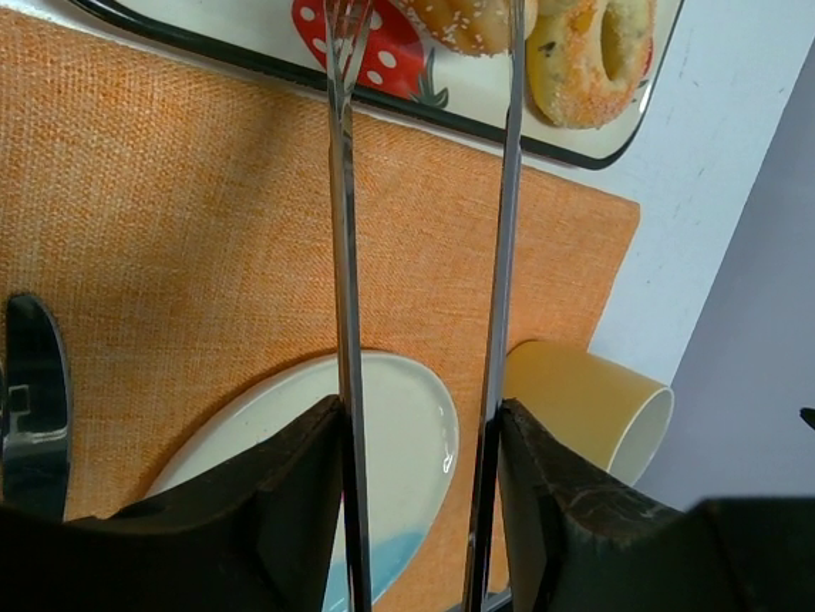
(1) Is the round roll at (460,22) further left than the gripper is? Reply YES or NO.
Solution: NO
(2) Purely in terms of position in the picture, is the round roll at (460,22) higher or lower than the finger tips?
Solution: higher
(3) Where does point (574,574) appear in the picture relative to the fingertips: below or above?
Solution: below
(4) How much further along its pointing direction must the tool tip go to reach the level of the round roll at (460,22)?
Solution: 0.144 metres
